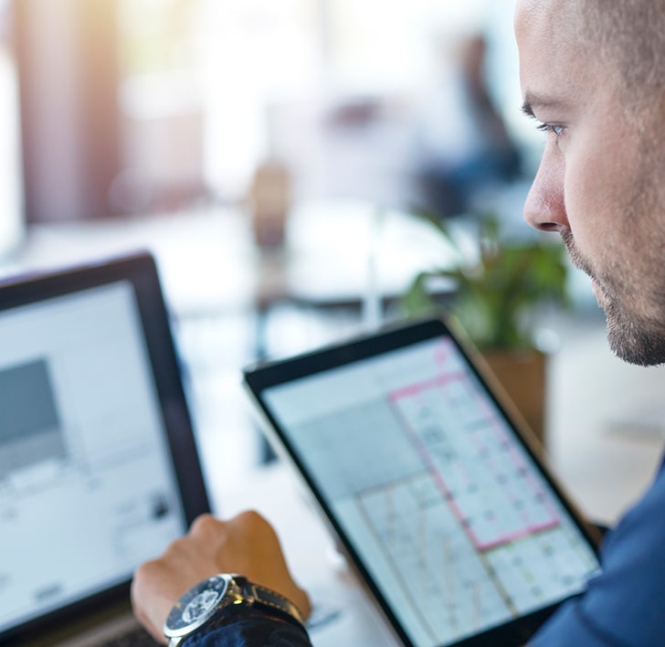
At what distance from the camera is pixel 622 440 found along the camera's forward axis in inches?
61.6

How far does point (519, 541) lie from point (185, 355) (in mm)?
3466

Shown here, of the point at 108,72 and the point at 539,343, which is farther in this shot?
the point at 108,72

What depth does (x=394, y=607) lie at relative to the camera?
960 millimetres

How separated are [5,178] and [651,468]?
445 cm

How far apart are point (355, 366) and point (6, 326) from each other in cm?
32

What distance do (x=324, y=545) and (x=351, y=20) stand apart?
6998 mm

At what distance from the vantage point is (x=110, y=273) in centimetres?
104

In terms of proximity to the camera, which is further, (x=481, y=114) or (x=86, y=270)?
(x=481, y=114)

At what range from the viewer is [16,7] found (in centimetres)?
535

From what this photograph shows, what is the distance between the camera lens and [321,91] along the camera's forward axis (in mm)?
7643

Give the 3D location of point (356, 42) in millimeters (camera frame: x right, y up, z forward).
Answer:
(164, 1896, 7940)

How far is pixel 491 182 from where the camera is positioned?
20.2 feet

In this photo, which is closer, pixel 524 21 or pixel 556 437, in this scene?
pixel 524 21

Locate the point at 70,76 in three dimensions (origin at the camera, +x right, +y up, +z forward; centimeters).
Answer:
(-122, 115, 551)

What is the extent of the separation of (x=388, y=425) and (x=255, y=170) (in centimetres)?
197

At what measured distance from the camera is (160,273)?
1.07 m

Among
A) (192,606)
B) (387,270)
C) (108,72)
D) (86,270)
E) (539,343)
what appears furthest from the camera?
(108,72)

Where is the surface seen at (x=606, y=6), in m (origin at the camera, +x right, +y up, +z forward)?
(0.15, 0.18, 0.66)

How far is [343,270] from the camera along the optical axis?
8.82ft

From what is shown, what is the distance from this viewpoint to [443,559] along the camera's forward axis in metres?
1.00

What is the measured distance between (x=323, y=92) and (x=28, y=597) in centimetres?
689

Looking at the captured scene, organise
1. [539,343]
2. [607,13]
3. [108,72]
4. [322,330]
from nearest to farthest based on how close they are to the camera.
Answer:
[607,13]
[539,343]
[322,330]
[108,72]
